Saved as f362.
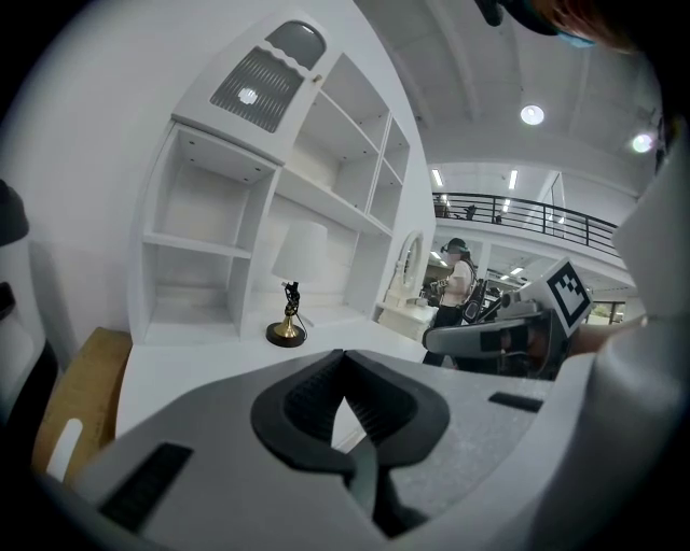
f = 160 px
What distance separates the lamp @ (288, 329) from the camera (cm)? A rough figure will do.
49 cm

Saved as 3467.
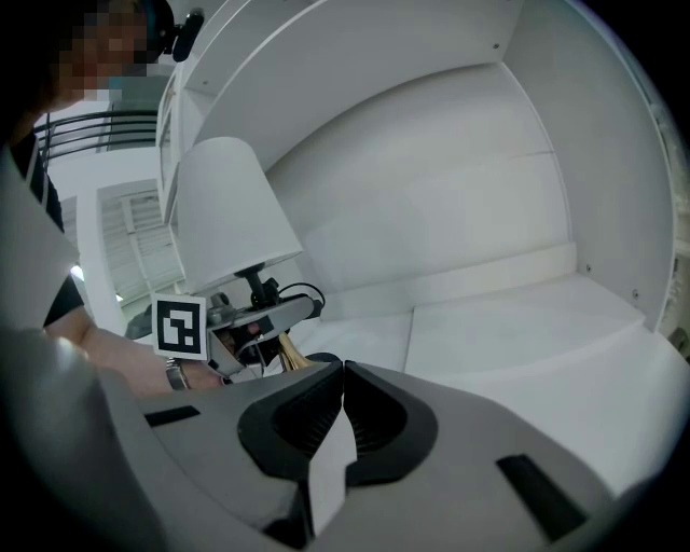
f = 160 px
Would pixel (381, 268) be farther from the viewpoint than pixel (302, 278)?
no

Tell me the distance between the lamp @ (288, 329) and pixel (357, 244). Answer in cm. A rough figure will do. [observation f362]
69 cm

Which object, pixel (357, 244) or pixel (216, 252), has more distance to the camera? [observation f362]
pixel (357, 244)

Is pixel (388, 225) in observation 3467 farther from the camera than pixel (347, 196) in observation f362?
no

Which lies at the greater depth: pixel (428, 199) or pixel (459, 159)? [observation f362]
pixel (459, 159)

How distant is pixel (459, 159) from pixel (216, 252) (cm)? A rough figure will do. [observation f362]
516 cm

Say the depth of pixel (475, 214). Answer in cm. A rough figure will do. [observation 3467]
26 cm

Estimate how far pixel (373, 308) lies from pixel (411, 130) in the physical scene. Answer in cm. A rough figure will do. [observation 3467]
42 cm

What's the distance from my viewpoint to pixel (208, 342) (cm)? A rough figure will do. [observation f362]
33 cm

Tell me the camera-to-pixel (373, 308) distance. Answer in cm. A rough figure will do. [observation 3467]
41 cm

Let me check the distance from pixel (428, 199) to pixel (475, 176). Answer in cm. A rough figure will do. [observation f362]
319 cm

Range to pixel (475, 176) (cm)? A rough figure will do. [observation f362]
327 cm

